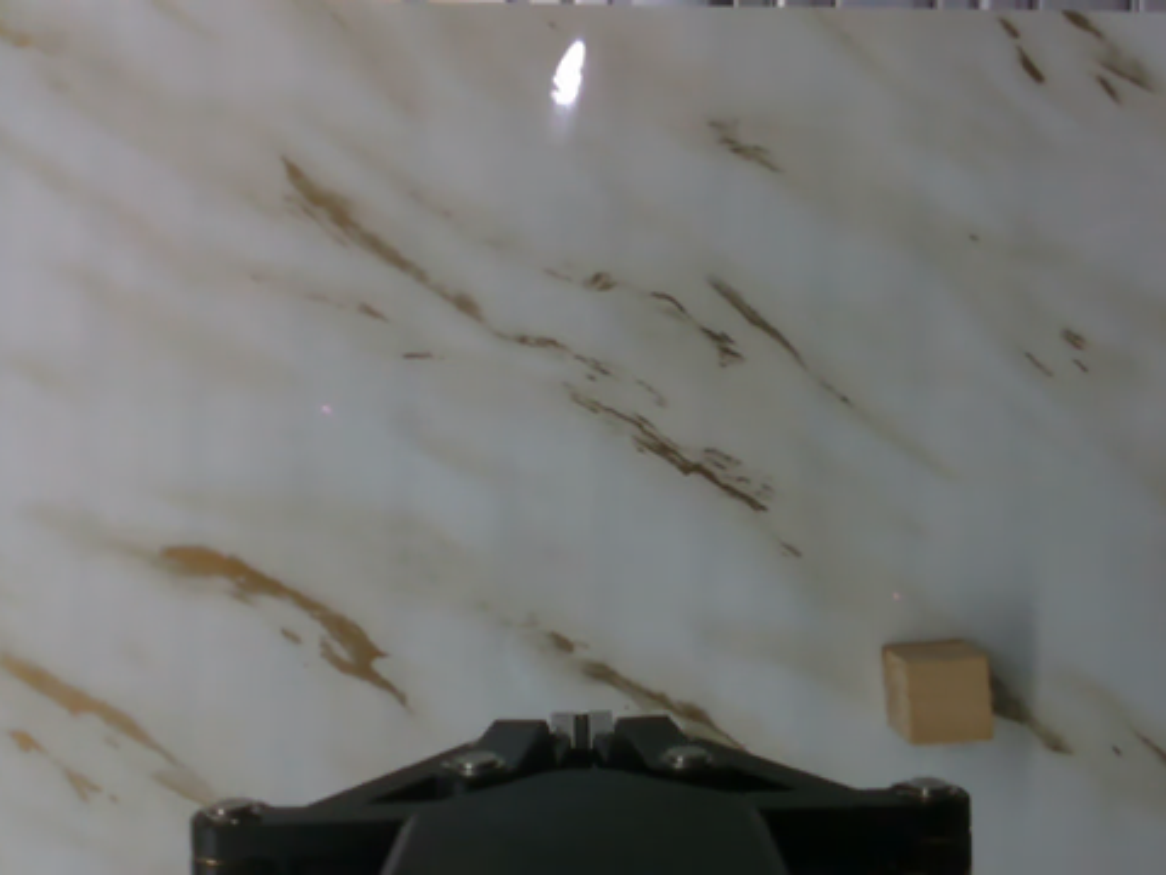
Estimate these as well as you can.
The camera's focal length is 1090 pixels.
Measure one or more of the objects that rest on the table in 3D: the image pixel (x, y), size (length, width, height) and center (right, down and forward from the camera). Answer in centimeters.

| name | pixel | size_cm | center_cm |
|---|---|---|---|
| wooden cube | [936, 691] | [3.3, 3.2, 3.3] | [12.8, 9.0, 40.2] |

